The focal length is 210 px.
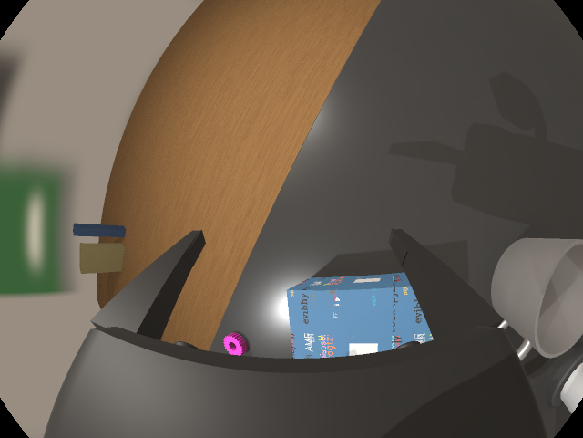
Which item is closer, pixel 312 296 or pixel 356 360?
pixel 356 360

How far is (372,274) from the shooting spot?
7.39 inches

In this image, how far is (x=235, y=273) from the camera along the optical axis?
1388 mm

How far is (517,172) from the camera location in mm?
121

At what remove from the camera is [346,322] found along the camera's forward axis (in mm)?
142

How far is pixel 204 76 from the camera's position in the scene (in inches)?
70.23

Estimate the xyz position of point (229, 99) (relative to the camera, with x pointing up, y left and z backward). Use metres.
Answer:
(1.014, 0.528, -1.551)

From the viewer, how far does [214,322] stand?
1470 mm

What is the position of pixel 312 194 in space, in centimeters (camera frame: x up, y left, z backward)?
(2.5, -2.2, -22.0)

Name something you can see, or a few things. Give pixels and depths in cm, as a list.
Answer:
- gear [239,343]: 24.0 cm
- box [353,316]: 14.0 cm

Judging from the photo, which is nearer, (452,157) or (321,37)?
(452,157)

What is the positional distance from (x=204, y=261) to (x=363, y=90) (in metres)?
1.607

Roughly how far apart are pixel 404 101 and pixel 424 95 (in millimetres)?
26

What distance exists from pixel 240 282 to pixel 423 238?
215 millimetres

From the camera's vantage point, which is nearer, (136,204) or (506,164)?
(506,164)

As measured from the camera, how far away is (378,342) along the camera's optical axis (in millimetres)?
130

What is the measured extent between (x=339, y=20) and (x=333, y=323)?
6.428ft

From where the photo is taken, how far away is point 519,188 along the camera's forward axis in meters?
0.120
